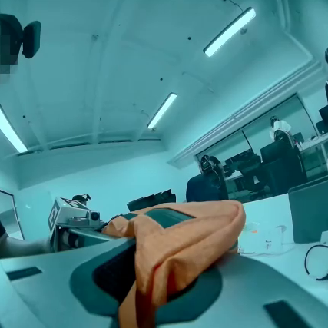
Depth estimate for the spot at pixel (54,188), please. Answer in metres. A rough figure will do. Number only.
2.1
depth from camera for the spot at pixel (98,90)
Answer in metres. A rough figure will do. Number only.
1.9
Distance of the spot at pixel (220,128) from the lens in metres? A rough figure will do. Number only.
3.0
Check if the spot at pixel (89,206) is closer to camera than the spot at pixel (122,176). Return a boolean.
true
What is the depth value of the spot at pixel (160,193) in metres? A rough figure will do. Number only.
2.3
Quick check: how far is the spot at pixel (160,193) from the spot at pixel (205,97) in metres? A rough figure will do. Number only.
2.9
